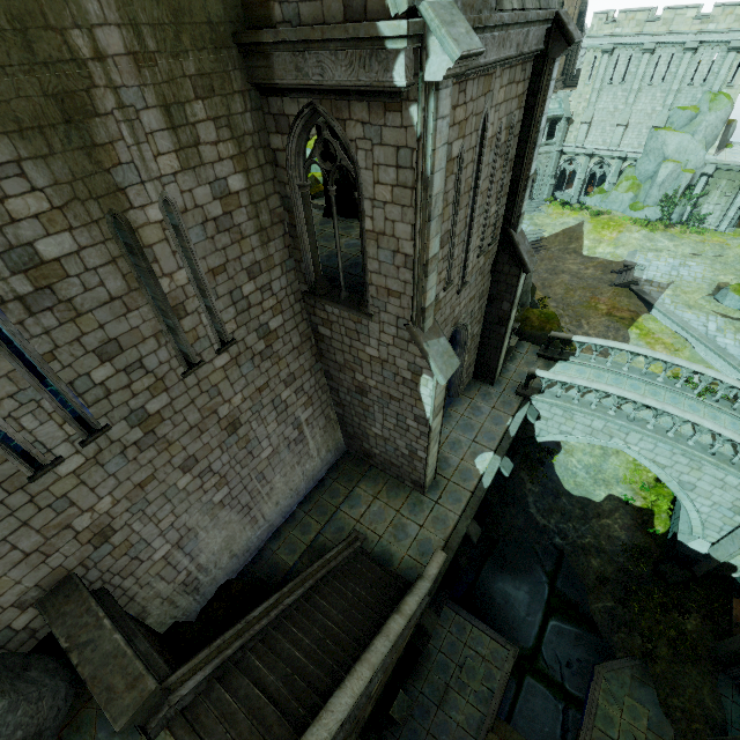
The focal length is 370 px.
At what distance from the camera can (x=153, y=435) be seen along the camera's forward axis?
27.4 ft

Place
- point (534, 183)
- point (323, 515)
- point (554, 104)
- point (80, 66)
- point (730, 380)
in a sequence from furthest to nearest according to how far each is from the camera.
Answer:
point (534, 183) → point (554, 104) → point (730, 380) → point (323, 515) → point (80, 66)

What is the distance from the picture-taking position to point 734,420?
15.2 m

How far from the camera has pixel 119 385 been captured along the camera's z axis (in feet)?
24.3

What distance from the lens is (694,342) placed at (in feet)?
88.3

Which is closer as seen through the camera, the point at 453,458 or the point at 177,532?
the point at 177,532

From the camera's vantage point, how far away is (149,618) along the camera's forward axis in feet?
31.7

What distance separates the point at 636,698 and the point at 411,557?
427 inches

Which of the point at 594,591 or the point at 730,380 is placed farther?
the point at 594,591

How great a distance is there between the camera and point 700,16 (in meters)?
31.2

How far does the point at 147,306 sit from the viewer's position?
729 cm

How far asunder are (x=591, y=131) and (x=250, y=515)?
4933 cm

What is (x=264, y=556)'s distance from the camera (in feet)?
40.5

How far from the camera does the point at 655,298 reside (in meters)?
30.1

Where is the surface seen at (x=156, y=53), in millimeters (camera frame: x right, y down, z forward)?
(-3419, -5068, 5930)

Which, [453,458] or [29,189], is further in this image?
[453,458]

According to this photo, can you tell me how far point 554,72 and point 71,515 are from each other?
15.8 metres

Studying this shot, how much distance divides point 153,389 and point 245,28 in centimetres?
728

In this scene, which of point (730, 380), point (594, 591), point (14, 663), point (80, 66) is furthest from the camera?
point (594, 591)

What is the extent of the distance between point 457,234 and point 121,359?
332 inches

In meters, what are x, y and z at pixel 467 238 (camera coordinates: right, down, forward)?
(2.90, -3.90, 11.00)

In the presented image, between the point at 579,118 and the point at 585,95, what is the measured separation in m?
1.99

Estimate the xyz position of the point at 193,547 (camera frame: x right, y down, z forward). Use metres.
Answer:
(-4.86, 4.89, 10.20)
